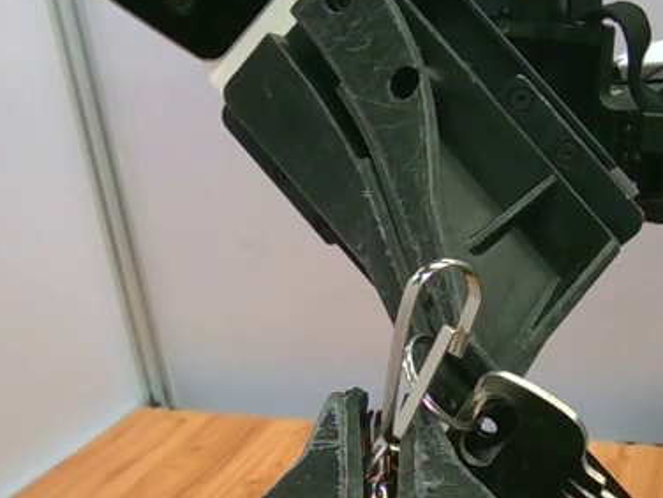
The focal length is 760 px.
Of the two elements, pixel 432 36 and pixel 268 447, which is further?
pixel 268 447

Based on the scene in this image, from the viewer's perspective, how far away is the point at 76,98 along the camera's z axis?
0.997m

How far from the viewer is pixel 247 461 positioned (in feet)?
2.761

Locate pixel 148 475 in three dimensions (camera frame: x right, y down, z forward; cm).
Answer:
(-20.3, 25.4, 84.7)

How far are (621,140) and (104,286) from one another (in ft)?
2.783

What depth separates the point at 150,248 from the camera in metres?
1.042

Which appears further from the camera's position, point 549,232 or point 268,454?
point 268,454

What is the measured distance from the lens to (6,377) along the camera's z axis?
0.881 metres

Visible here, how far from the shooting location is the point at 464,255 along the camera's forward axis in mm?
156

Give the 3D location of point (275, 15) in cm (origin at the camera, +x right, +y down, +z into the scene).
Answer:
(-1.6, -6.7, 22.9)

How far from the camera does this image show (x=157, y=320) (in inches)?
42.17

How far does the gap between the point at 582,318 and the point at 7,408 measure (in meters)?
0.655

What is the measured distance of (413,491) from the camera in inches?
3.66

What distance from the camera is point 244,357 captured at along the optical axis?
102.4 cm

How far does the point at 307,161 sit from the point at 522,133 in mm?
54

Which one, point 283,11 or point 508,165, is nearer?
point 508,165

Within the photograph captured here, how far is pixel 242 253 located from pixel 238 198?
0.229ft

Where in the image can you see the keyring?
[432,324]
